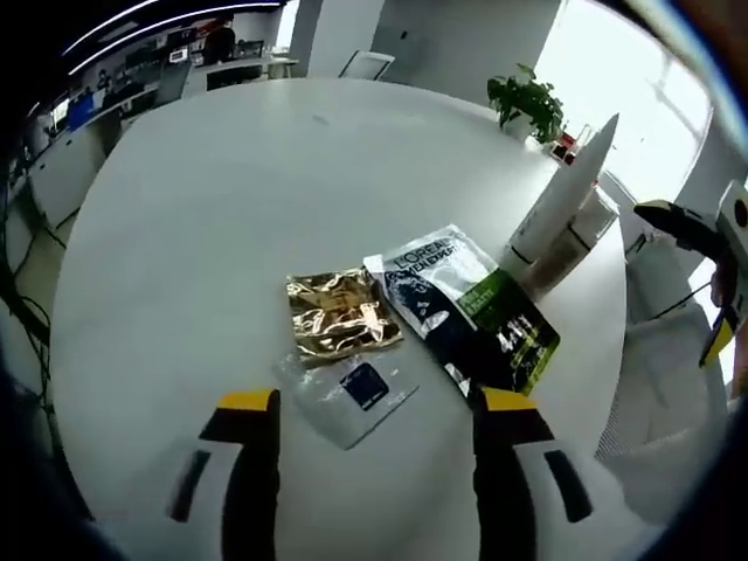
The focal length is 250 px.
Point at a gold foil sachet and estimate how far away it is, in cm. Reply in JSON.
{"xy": [340, 316], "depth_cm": 15.1}
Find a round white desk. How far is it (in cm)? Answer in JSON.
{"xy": [175, 234], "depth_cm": 15.9}
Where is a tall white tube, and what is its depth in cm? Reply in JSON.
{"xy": [561, 192], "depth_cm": 13.6}
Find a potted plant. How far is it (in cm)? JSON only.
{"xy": [527, 102], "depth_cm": 63.2}
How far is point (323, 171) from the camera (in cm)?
25.3
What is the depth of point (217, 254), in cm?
16.0
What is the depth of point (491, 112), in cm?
114.4
